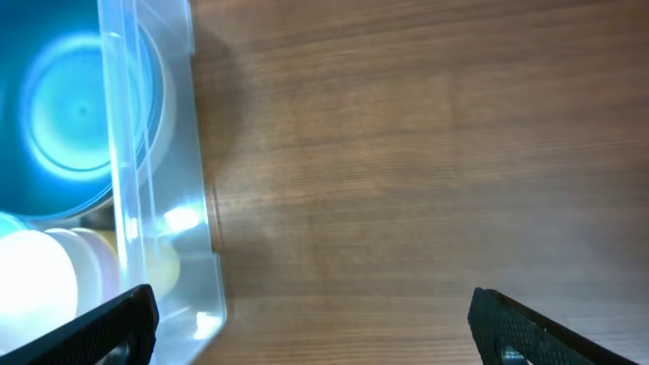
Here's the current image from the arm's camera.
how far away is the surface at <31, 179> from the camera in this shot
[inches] 12.0 in
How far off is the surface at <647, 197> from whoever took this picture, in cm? 25.9 cm
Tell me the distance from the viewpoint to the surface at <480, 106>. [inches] 11.3 in
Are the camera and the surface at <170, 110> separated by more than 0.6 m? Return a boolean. false
